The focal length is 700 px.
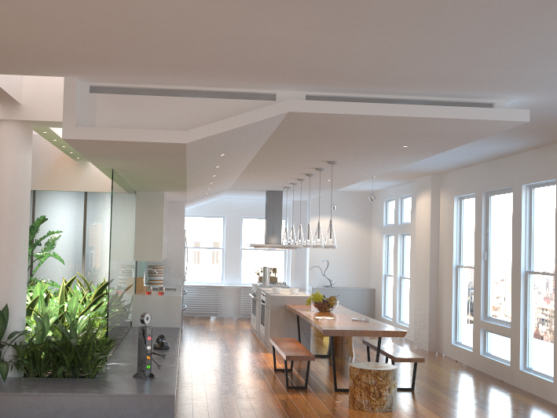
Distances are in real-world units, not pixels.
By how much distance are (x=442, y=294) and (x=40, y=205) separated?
20.1ft

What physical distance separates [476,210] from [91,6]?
7.12m

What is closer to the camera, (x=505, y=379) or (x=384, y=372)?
(x=384, y=372)

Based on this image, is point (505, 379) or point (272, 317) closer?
point (505, 379)

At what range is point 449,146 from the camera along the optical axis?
665 cm

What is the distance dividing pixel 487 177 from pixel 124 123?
18.5 feet

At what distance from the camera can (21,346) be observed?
224 inches

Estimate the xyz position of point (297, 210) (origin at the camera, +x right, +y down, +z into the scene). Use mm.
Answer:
(399, 44, 15018)

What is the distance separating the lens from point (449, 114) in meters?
5.23

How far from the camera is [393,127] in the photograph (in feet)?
18.6

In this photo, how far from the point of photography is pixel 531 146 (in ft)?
25.5

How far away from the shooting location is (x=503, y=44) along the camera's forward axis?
3.97m

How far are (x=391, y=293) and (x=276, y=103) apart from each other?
8850 millimetres

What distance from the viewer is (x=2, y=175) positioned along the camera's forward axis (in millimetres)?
5884

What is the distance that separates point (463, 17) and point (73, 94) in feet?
8.95

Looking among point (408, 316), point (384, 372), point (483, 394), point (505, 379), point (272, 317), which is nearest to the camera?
point (384, 372)

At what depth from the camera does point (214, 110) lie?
514 centimetres

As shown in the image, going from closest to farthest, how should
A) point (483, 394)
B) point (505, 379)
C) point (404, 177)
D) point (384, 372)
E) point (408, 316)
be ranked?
point (384, 372), point (483, 394), point (505, 379), point (404, 177), point (408, 316)

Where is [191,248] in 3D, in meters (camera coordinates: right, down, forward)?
(-1.88, 0.85, 14.87)

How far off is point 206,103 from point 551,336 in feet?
15.6

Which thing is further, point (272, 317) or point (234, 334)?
point (234, 334)

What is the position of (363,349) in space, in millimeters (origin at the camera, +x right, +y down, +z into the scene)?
(1297, 2153, 10749)

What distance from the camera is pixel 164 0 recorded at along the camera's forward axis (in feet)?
10.9
